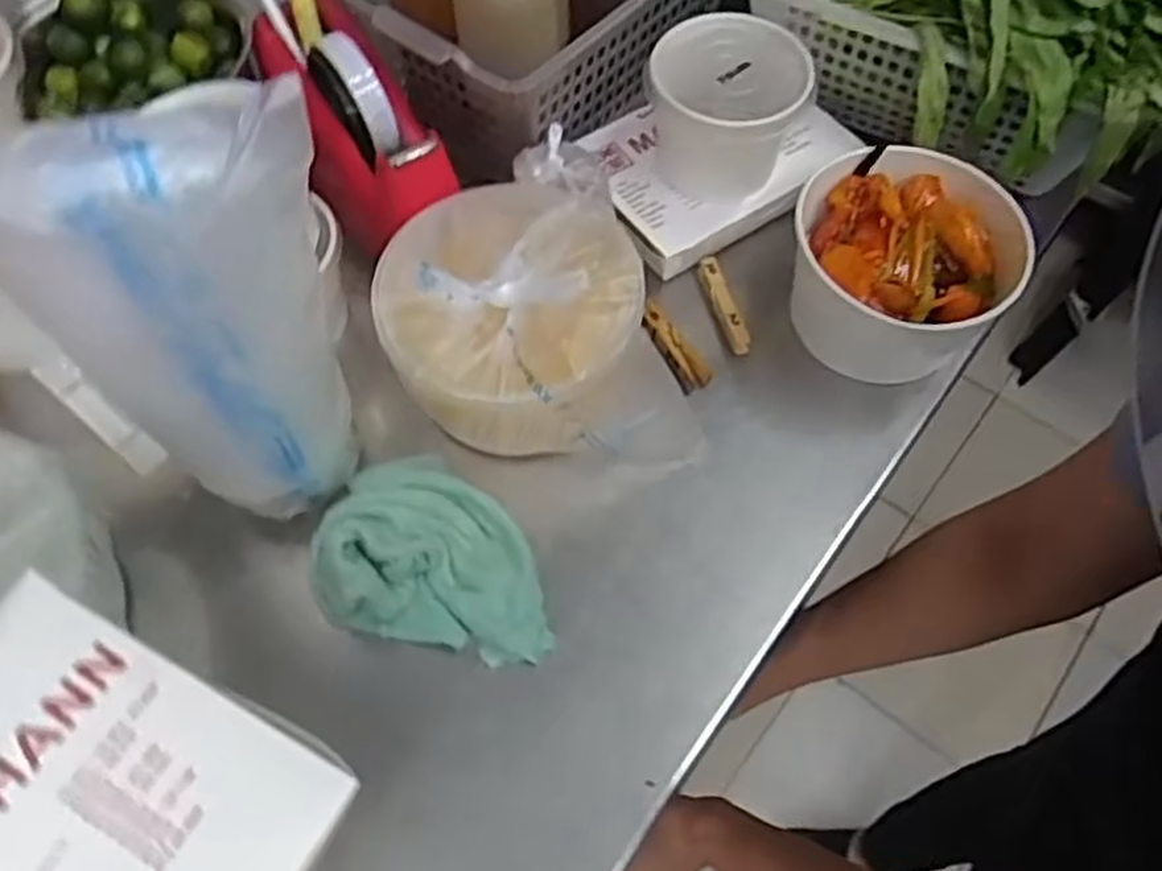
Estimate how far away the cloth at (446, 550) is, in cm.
48.9
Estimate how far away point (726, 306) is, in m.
0.58
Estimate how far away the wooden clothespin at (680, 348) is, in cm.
56.8
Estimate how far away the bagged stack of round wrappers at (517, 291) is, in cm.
53.4
